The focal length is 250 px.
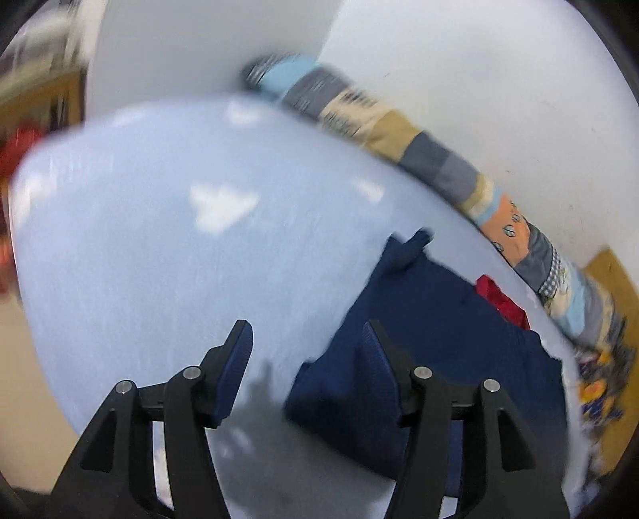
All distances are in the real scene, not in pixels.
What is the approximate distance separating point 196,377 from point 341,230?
30.8cm

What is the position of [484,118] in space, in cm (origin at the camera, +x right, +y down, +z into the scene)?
(78.1, -62.7, 73.1)

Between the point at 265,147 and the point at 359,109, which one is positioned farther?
the point at 359,109

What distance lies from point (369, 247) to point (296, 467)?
0.957ft

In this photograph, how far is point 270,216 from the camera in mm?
322

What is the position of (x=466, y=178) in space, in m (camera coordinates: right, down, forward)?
(0.433, -0.223, 0.539)

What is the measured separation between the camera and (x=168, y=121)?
0.45 meters

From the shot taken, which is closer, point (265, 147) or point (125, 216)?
point (125, 216)

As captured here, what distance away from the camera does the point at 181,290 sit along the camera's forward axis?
8.14 inches

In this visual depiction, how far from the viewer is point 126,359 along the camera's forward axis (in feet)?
0.48

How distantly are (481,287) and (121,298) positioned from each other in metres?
0.49

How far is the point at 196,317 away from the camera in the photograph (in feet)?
0.64

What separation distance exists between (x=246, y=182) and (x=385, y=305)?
27.0 cm

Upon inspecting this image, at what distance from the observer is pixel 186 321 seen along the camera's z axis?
189mm

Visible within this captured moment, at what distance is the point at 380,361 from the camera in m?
0.09

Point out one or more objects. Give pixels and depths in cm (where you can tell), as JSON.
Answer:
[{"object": "dark navy garment", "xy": [431, 339], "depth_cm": 24.0}, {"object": "patchwork quilt roll", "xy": [439, 160], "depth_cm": 55.0}, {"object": "white wall", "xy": [499, 80]}, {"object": "pale blue sheet", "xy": [160, 240], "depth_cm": 23.4}]

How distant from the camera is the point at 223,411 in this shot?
69 mm

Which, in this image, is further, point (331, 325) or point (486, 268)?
point (486, 268)
